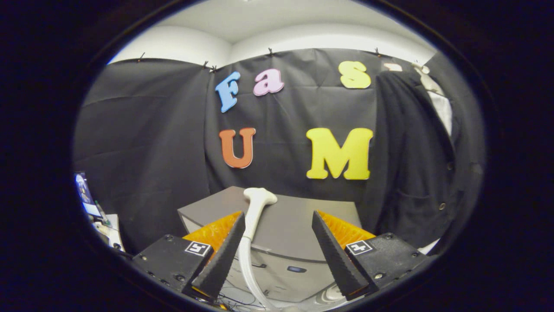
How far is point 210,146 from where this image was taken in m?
0.982

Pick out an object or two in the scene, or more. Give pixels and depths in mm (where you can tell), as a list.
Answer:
- grey box-shaped cabinet (294, 220): 334 mm
- lit screen (84, 193)
- dark coat (415, 164)
- white garment (442, 103)

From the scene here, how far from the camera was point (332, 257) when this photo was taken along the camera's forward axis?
0.071m

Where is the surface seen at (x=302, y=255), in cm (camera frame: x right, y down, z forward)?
(4.1, 20.8, 19.6)

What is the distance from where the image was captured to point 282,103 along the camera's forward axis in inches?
31.23

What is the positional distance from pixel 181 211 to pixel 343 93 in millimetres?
977

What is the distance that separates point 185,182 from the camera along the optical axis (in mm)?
837

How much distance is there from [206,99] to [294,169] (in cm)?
99.9

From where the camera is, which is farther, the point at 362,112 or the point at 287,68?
the point at 287,68

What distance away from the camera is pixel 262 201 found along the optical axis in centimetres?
38.4

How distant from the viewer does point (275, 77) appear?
0.778 metres

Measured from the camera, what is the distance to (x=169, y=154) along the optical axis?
729mm

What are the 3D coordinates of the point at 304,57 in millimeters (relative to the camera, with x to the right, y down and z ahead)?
(164, -795, 693)

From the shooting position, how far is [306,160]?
786mm

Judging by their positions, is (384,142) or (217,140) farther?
(217,140)

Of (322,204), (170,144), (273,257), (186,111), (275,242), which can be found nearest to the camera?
(273,257)

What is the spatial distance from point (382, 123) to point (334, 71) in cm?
65.9

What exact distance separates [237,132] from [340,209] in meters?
0.834
